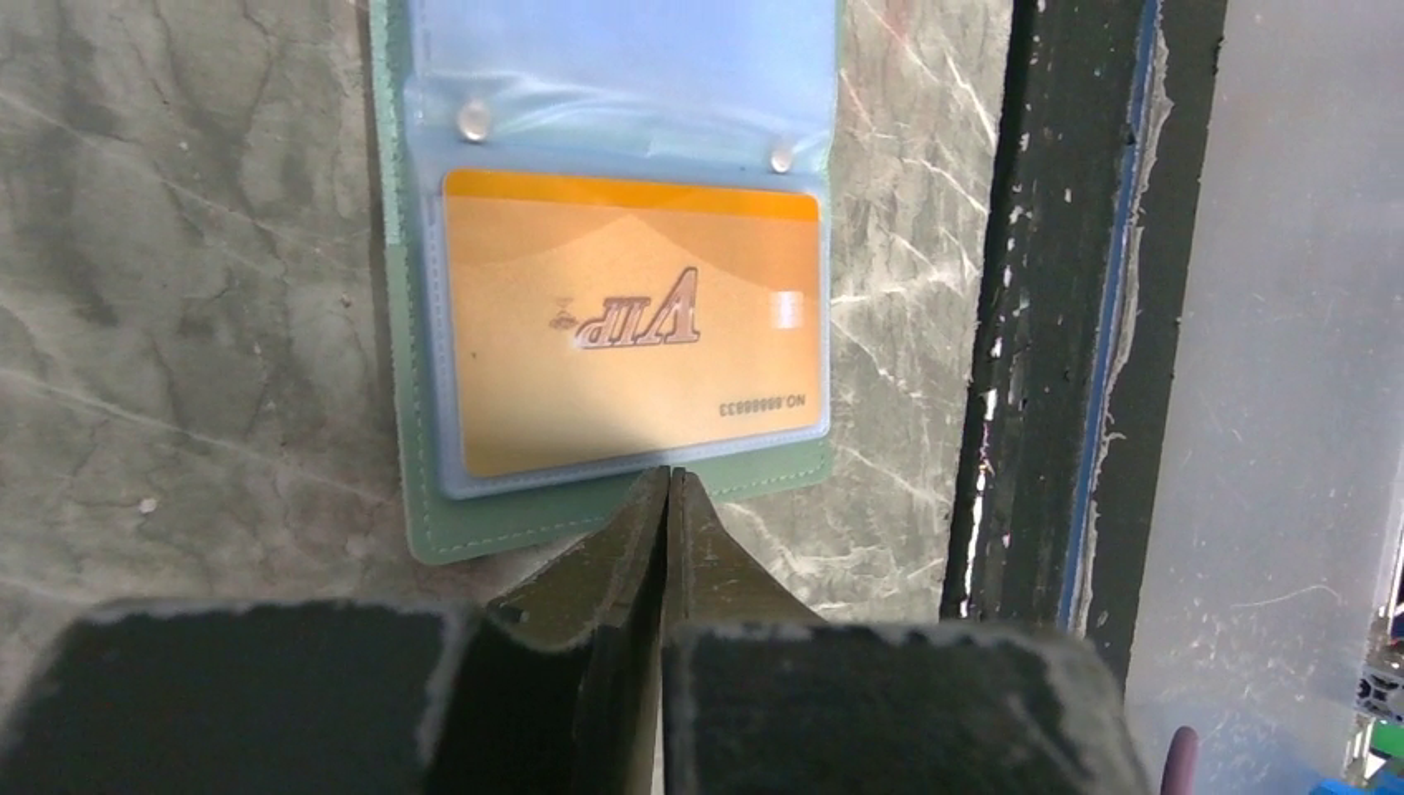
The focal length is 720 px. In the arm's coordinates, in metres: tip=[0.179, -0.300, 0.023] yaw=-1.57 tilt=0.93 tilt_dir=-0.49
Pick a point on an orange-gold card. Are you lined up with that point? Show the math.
Orange-gold card: pixel (636, 285)
Spot straight below the gripper: (638, 473)
Gap right in the picture ≈ -0.006 m
Gap up in the picture ≈ 0.041 m
Picture right, in the arm's axes = (cos(yaw), sin(yaw)) = (cos(-1.57), sin(-1.57)) = (0.001, -1.000)
Picture up, in the arm's axes = (-sin(yaw), cos(yaw)) = (1.000, 0.001)
Move = gap right * picture right + gap up * picture up = -0.006 * (0.001, -1.000) + 0.041 * (1.000, 0.001) = (0.041, 0.006) m
Target = tip + move = (0.179, -0.300) + (0.041, 0.006) = (0.220, -0.294) m
Distance to move = sqrt(0.041^2 + 0.006^2) = 0.041 m
Lined up (within 0.02 m)? 0.041 >= 0.02, so no
